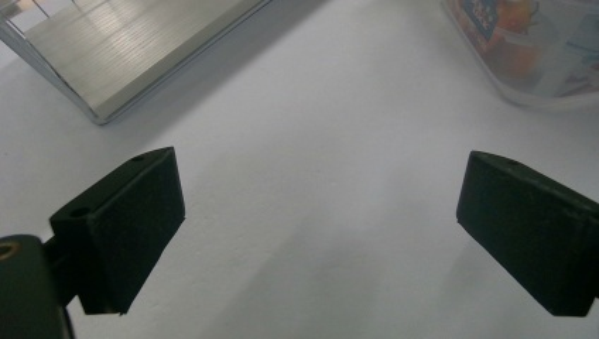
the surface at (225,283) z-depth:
135 millimeters
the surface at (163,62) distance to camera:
207 millimeters
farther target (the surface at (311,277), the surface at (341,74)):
the surface at (341,74)
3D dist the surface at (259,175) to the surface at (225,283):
55 millimeters
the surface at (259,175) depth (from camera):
161 millimeters
